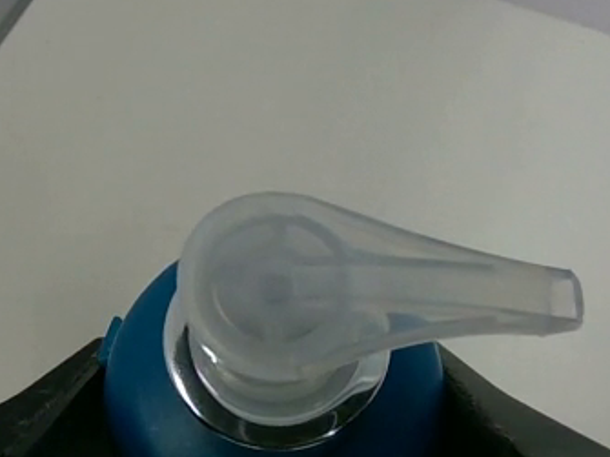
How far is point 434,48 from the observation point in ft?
1.441

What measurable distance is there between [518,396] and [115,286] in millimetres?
202

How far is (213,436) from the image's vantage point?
0.104 metres

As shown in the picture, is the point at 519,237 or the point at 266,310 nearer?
the point at 266,310

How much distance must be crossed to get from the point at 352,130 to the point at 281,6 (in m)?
0.100

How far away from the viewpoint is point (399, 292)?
9.0 centimetres

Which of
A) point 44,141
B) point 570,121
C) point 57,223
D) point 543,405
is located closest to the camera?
point 543,405

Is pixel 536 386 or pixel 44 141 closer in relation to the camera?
pixel 536 386

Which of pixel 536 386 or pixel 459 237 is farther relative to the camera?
pixel 459 237

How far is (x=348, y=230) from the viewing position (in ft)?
0.310

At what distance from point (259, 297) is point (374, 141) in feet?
1.057

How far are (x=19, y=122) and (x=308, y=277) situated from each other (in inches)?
13.71

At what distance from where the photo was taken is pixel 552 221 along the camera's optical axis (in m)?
0.388

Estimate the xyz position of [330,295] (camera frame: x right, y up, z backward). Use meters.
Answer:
(0.003, -0.008, -0.089)

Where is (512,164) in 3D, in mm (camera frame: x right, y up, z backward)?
(115, 35, -404)

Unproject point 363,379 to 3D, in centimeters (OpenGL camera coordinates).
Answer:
(0.9, -2.3, -10.6)

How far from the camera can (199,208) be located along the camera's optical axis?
0.375 m

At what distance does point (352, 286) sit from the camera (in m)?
0.090

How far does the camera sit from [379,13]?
1.476 ft

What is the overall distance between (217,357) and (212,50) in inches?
14.20

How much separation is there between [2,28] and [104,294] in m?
0.204

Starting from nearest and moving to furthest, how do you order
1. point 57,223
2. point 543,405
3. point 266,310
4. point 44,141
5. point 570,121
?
1. point 266,310
2. point 543,405
3. point 57,223
4. point 44,141
5. point 570,121

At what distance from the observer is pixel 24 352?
0.331 metres
